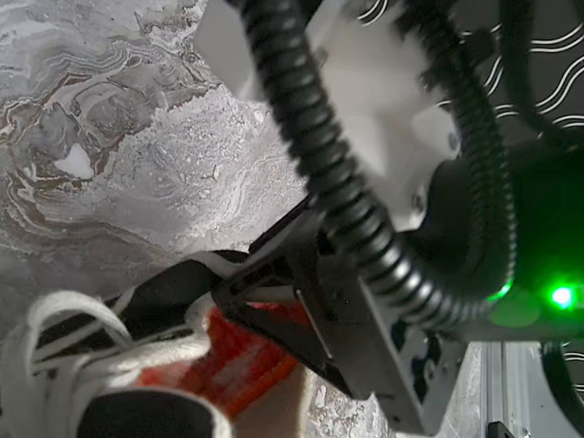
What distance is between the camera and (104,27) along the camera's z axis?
12.06 inches

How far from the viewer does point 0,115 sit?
0.736 feet

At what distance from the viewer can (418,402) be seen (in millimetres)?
140

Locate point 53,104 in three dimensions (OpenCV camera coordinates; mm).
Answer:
(-129, -57, 251)

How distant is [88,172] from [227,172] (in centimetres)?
10.8

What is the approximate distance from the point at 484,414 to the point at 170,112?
15.54 inches

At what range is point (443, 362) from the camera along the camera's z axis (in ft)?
0.507

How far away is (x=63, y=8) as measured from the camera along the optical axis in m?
0.286

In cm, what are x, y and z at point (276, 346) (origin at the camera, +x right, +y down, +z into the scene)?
(-0.6, 3.9, 15.6)

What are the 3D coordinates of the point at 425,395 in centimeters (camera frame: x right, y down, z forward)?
(3.7, 4.8, 14.3)

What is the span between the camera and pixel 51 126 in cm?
24.4

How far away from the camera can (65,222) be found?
0.748 ft

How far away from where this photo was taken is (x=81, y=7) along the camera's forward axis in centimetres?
29.9

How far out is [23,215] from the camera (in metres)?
0.212
